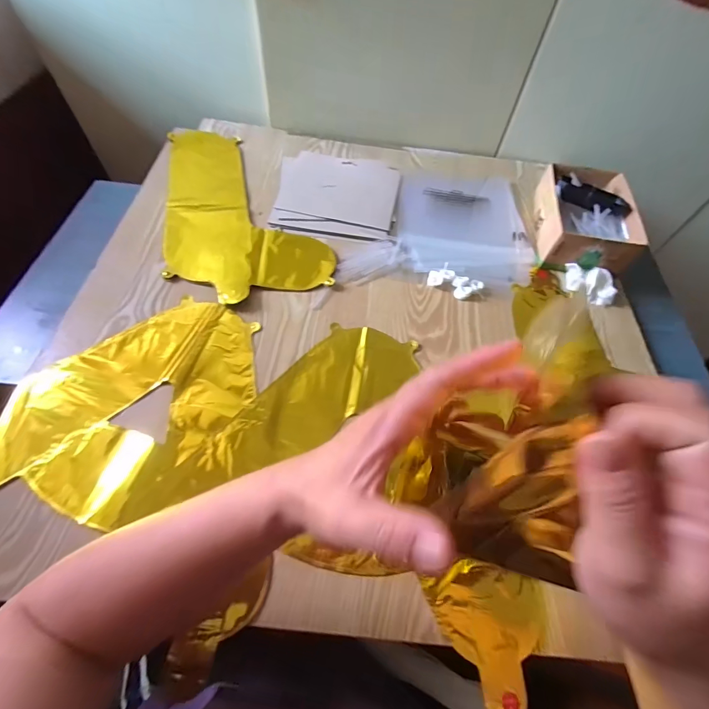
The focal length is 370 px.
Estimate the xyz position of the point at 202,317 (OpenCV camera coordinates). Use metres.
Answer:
(-0.208, -0.051, 0.500)

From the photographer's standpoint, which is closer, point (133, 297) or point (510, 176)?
point (133, 297)

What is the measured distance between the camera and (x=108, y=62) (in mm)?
886

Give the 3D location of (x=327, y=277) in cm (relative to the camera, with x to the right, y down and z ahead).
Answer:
(-4.0, -11.5, 54.6)

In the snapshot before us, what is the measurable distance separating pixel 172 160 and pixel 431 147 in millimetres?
506

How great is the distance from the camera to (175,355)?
1.533 feet

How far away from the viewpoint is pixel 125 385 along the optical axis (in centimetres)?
45.0

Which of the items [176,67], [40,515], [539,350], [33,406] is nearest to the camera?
[40,515]

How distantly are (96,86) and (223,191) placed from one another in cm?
59.3

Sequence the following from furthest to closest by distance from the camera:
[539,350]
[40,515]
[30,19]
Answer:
1. [30,19]
2. [539,350]
3. [40,515]

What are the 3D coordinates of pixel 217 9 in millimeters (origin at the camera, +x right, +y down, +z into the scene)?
(-351, -884, 937)

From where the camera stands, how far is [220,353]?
0.47 meters

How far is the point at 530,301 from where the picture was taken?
54.2 centimetres

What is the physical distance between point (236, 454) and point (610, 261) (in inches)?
23.61

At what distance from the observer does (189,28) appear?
37.00 inches

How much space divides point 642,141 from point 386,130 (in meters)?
0.56

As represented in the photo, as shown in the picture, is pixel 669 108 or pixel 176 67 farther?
pixel 176 67

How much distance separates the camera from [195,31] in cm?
94.8

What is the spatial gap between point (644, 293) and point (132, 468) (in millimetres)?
782

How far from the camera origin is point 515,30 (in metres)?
0.60

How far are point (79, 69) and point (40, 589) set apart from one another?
110.1 centimetres

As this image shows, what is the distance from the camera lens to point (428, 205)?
2.135ft

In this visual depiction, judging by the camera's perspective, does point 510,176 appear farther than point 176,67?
No
